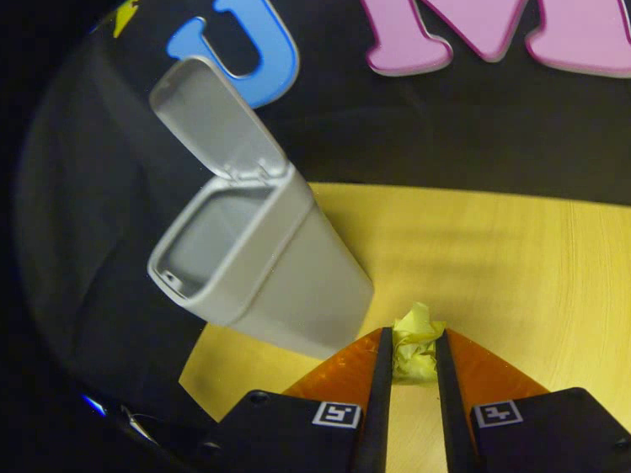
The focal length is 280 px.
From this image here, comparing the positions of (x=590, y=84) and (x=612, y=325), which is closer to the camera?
(x=590, y=84)

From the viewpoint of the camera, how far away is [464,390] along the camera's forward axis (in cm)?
6.9

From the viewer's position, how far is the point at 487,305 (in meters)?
0.32

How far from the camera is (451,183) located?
461 millimetres

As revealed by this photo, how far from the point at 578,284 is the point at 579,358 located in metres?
0.13

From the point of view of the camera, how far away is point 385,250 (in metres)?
0.48

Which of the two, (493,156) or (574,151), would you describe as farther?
(493,156)

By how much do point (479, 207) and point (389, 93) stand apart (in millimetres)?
287

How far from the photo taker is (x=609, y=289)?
0.21 m

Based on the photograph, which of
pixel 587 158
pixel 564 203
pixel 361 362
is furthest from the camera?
pixel 564 203

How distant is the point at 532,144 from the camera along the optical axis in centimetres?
27.6

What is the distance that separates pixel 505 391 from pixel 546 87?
0.36 m

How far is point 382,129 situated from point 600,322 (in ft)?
1.67

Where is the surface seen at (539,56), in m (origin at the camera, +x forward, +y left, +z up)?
(0.157, -0.229, 0.241)

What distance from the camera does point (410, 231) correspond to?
1.573 feet

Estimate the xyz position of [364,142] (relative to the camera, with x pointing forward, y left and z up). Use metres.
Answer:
(0.474, -0.084, 0.201)

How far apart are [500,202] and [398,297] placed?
278 mm

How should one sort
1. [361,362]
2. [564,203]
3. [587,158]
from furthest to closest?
[564,203] > [587,158] > [361,362]

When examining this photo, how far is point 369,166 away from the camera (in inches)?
21.10

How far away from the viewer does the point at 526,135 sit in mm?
270

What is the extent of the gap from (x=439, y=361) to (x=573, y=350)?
32.6 centimetres

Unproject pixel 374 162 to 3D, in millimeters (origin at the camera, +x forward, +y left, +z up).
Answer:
(517, -114, 172)

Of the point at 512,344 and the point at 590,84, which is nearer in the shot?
the point at 590,84
